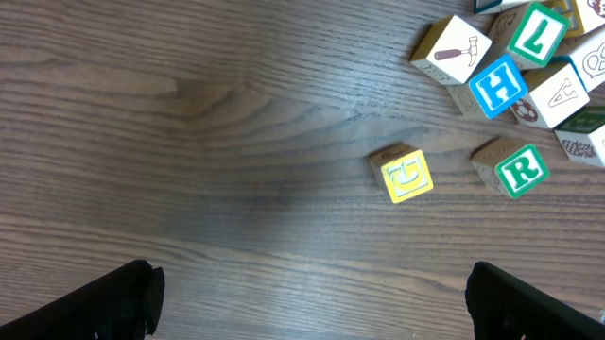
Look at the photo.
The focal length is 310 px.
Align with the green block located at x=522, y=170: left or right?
right
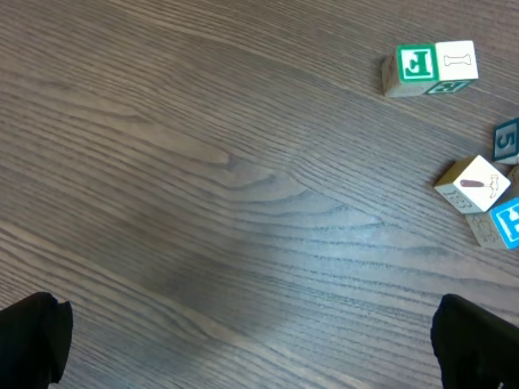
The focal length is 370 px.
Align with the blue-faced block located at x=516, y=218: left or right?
right
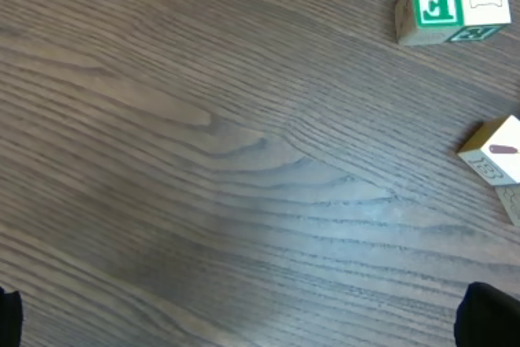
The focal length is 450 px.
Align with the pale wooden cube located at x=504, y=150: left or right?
right
